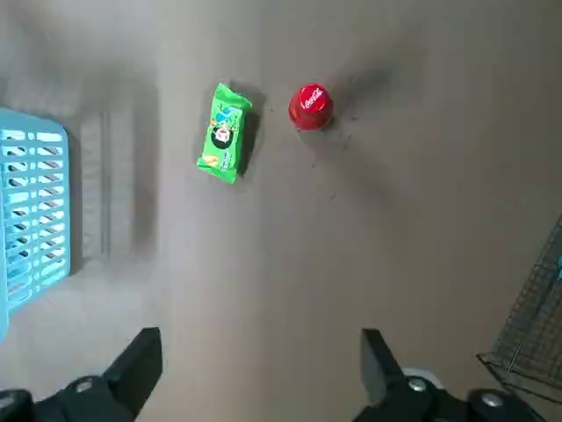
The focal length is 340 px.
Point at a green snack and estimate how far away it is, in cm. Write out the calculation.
Pixel: (219, 160)
Edges: (214, 175), (235, 93)
Span in pixels = sqrt((235 - 214)^2 + (175 - 93)^2) = 85 px
True span ≈ 11.8 cm
Distance from the camera = focal length * true span / span in pixels = 340 * 11.8 / 85 = 47.2 cm
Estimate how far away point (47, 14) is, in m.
0.494
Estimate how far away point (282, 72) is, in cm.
48.9
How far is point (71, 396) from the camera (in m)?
0.092
